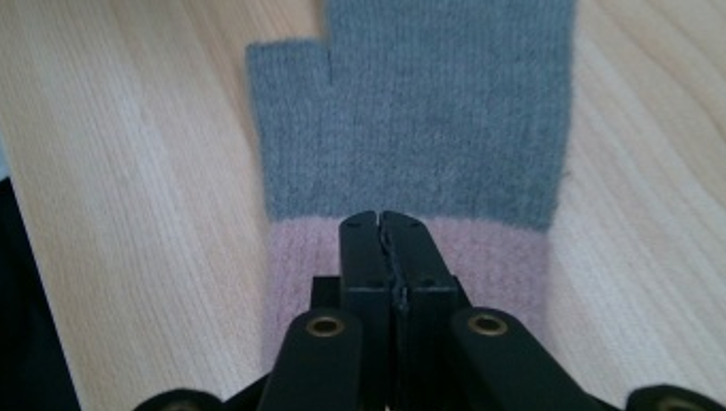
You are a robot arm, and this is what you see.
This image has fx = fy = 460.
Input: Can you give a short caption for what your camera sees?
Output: A black gripper hovers over a two-tone knitted glove on a wooden surface.
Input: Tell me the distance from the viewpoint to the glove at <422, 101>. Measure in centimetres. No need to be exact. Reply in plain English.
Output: Estimated at 16cm.
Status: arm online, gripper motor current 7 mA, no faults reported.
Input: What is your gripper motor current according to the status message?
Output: The gripper motor current is 7 mA.
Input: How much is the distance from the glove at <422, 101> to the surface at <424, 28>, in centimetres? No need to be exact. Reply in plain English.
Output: About 3cm.
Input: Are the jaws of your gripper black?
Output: Yes, they're black.
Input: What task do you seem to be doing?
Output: I seem to be reaching toward a knitted glove, perhaps to pick it up or fold it.
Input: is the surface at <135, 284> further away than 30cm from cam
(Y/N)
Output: N
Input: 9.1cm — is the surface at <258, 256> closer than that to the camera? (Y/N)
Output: N
